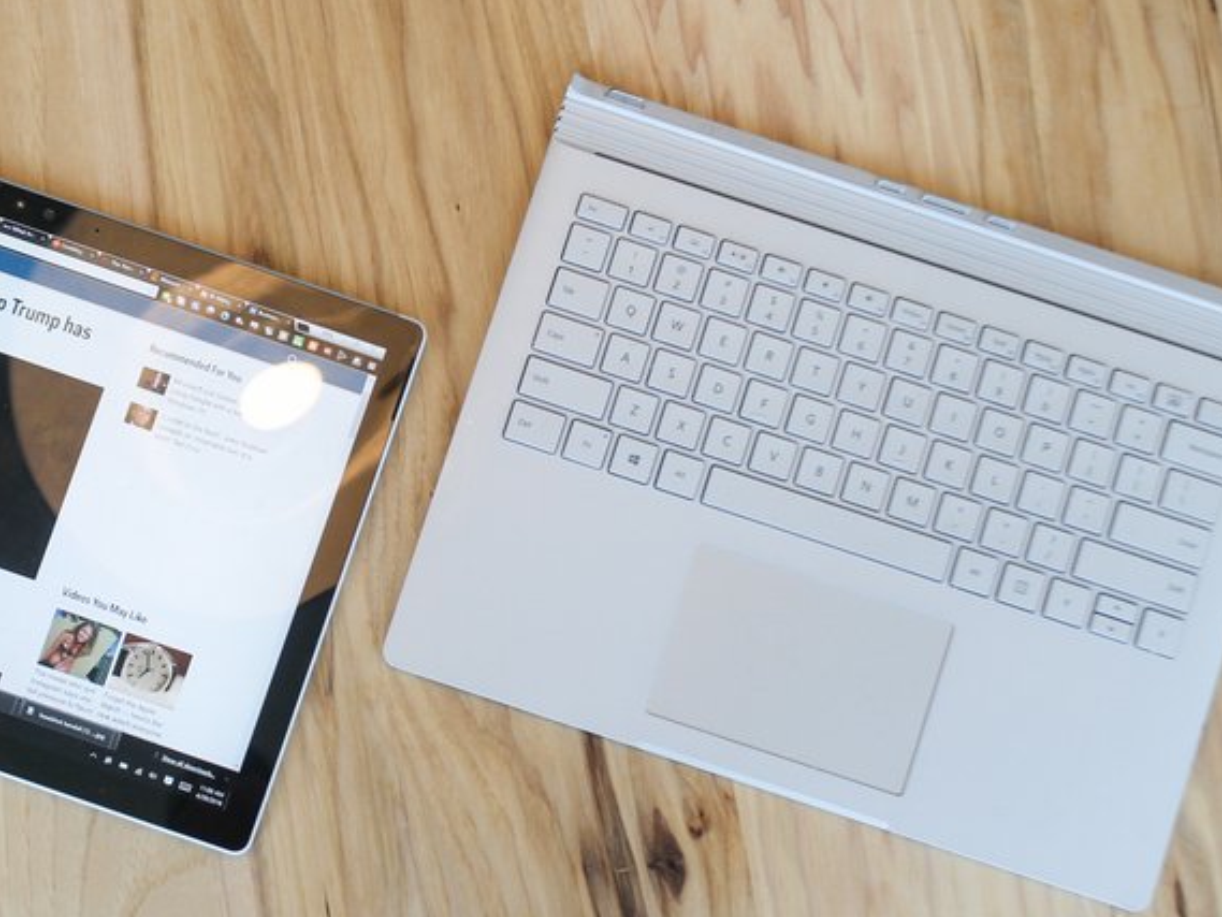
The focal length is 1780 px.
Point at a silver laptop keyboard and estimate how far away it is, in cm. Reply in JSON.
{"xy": [879, 421], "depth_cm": 70.5}
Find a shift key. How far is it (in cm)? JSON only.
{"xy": [1135, 576], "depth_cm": 70.2}
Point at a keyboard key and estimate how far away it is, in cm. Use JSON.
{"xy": [827, 525], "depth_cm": 70.2}
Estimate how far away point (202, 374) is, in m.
0.698
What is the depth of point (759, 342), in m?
0.706
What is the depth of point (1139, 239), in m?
0.727
